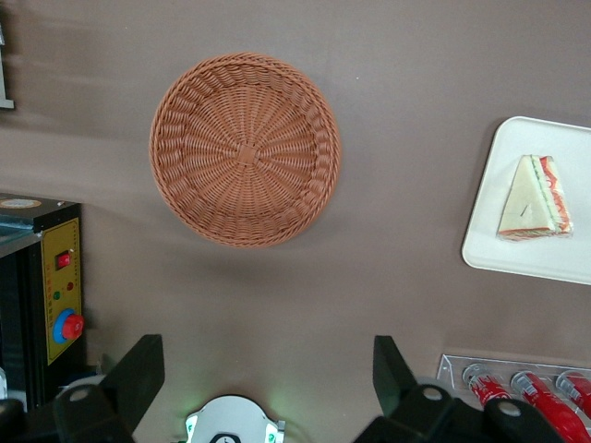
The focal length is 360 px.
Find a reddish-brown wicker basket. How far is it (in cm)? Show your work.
Pixel: (245, 143)
Edges: (245, 53), (245, 246)
Size in the image = 246 - 53 = 193 px
Real size ≈ 29.0 cm
Distance = focal length × real size / size in the image = 360 × 29.0 / 193 = 54.1 cm
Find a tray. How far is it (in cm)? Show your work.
Pixel: (557, 258)
Edges: (525, 274), (548, 120)
Size in the image = √((548 - 525)² + (274 - 120)²) = 156 px
Real size ≈ 27.0 cm
Distance = focal length × real size / size in the image = 360 × 27.0 / 156 = 62.3 cm
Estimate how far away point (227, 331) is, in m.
0.685
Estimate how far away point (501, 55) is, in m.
0.560
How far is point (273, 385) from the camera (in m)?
0.716
